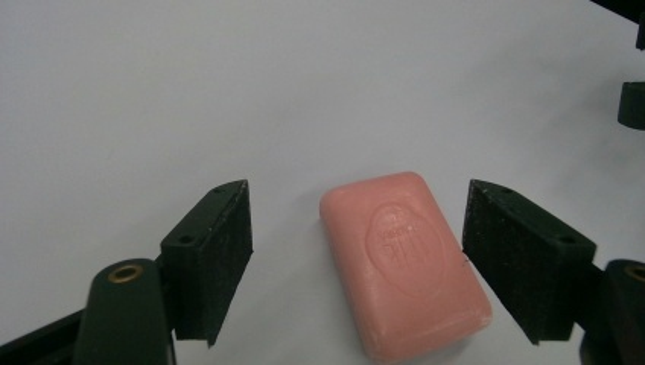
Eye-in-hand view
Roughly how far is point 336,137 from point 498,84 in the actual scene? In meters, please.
0.132 m
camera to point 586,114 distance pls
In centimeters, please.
23.0 cm
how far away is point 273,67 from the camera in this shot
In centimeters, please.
23.3 cm
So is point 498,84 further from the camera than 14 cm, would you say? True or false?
true
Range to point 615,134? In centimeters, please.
22.1 cm
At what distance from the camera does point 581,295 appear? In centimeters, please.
6.7 cm
